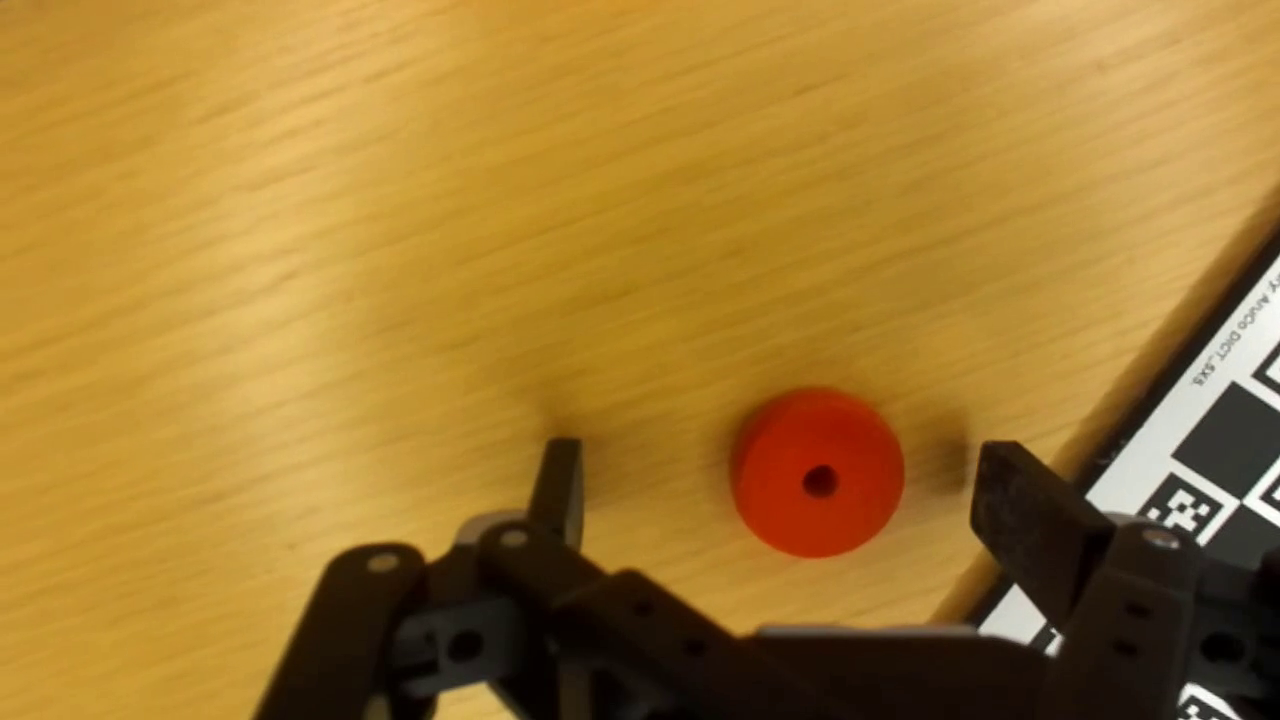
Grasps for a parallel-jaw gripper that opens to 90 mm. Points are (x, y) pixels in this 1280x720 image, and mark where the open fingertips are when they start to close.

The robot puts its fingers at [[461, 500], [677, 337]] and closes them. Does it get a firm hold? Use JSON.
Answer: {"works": false, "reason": "misses"}

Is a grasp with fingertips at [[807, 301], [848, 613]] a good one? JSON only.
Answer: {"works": true}

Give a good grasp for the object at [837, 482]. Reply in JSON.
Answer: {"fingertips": [[699, 537], [929, 395]]}

